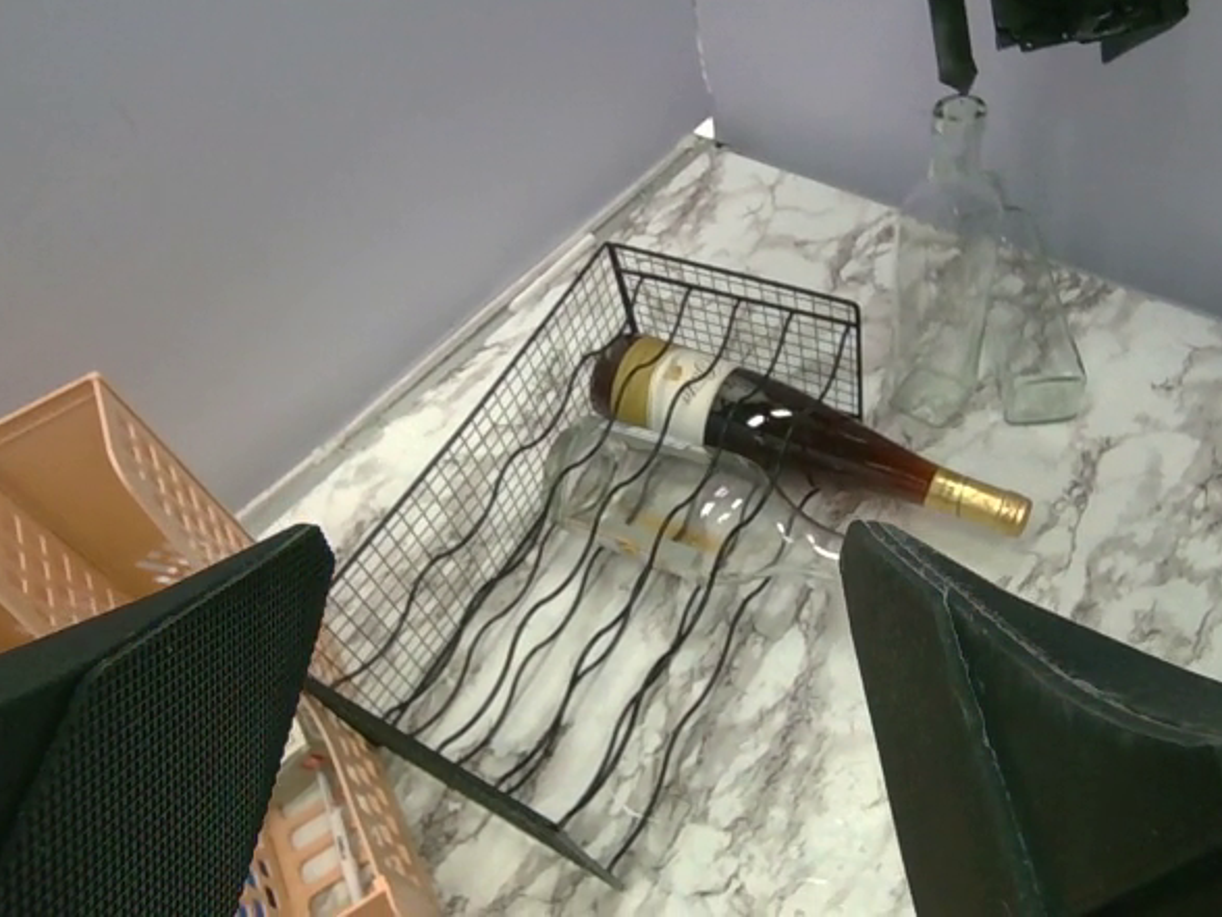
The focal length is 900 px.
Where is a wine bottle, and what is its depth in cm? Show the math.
Position in the image: (676, 391)
Edges: (595, 365), (1027, 509)
Apparent size = √((1027 − 595)² + (509 − 365)²) = 455 px
True size ≈ 31.9 cm
Distance from the camera = focal length × true size ÷ apparent size = 900 × 31.9 ÷ 455 = 63.1 cm
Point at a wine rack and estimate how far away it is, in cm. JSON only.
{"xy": [524, 676], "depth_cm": 62.3}
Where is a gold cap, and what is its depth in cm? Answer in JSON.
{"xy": [990, 506], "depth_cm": 58.1}
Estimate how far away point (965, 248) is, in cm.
57.6
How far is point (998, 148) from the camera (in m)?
0.79
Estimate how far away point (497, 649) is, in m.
0.64
